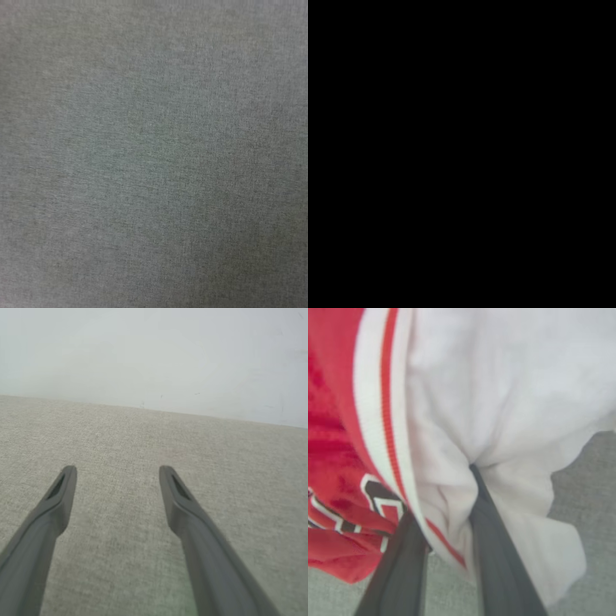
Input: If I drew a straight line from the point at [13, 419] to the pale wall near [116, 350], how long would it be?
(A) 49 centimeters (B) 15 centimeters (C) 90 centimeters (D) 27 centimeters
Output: D
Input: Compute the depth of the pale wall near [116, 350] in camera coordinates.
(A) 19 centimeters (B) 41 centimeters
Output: B
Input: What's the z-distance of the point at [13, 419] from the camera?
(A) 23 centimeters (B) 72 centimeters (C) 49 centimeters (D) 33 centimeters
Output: A
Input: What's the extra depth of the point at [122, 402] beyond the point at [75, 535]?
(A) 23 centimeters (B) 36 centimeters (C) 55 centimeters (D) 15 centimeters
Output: B
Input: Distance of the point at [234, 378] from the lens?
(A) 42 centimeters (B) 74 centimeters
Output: A
